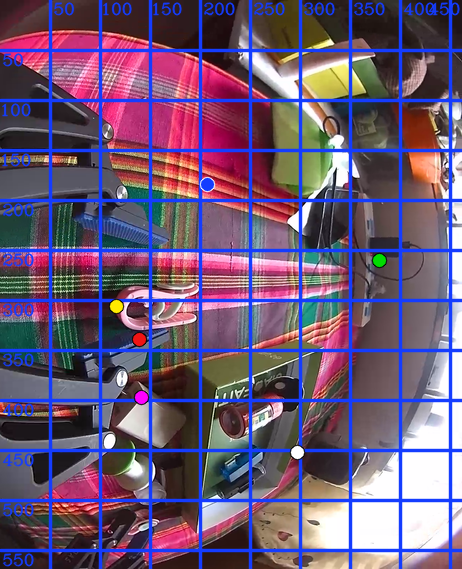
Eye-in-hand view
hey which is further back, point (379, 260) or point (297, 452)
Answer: point (379, 260)
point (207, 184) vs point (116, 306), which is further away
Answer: point (207, 184)
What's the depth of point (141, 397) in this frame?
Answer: 4.2 in
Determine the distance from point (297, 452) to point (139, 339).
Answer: 16.5 in
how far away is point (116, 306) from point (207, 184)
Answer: 4.0 in
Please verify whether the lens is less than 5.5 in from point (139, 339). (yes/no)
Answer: yes
